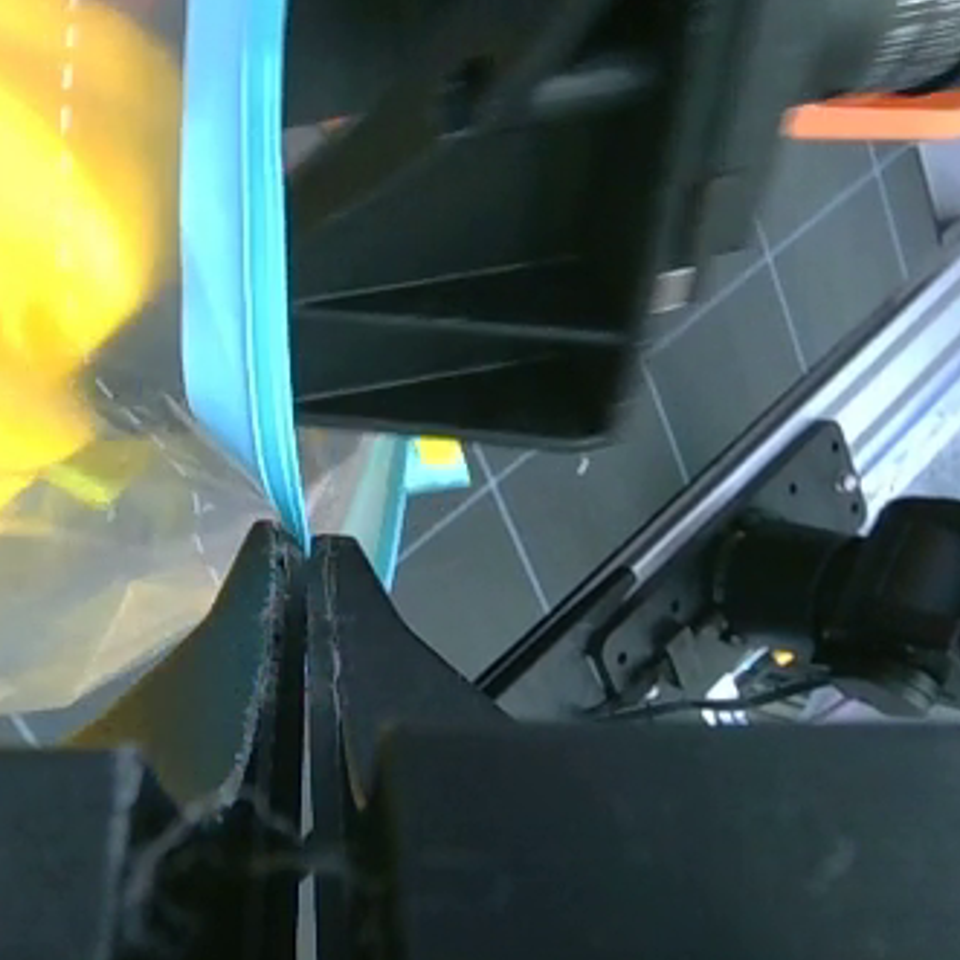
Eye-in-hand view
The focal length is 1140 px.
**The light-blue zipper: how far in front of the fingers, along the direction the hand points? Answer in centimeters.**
1.6

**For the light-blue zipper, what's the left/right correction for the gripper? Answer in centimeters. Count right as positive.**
-0.6

